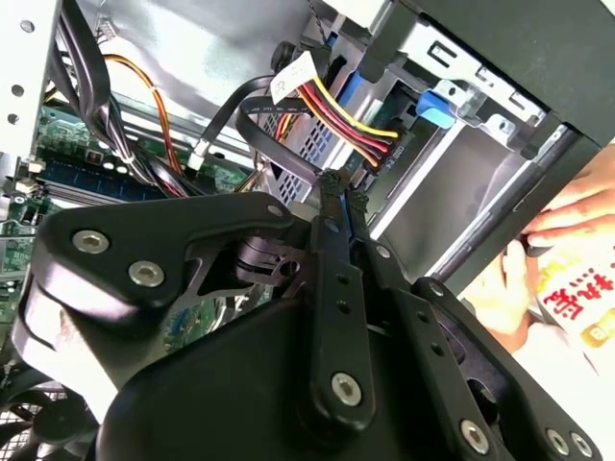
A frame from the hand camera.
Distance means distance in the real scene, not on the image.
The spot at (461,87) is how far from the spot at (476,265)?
Somewhere around 9.8 cm.
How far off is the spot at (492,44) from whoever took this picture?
Estimated at 13.4 cm.
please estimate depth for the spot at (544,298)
Its depth is about 65.2 cm.
